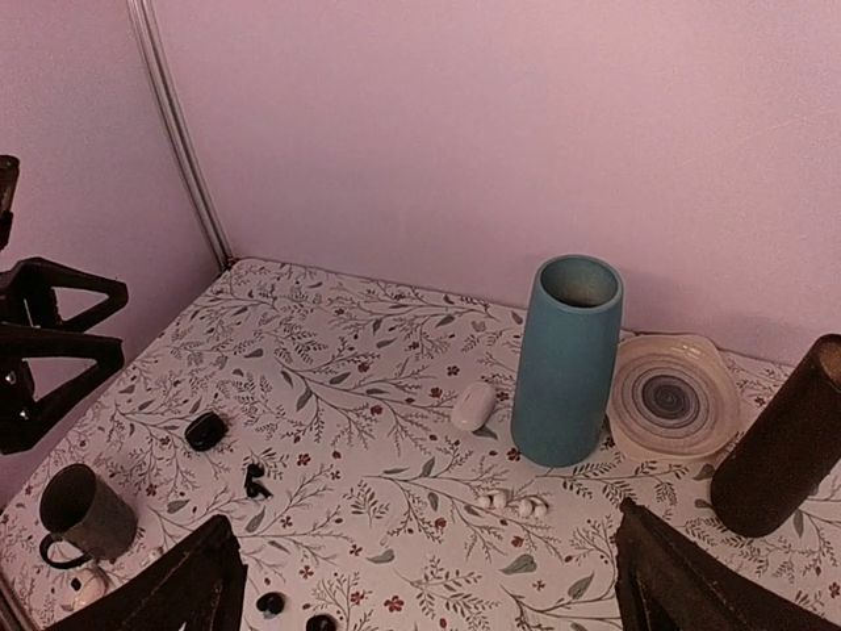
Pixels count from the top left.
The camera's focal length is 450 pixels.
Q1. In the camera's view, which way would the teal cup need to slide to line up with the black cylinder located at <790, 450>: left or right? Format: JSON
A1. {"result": "right"}

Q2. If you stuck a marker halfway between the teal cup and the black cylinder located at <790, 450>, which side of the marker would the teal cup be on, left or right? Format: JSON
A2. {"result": "left"}

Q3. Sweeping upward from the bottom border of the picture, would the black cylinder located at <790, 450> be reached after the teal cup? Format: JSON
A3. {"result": "no"}

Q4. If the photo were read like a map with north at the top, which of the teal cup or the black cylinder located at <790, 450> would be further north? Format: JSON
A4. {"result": "the teal cup"}

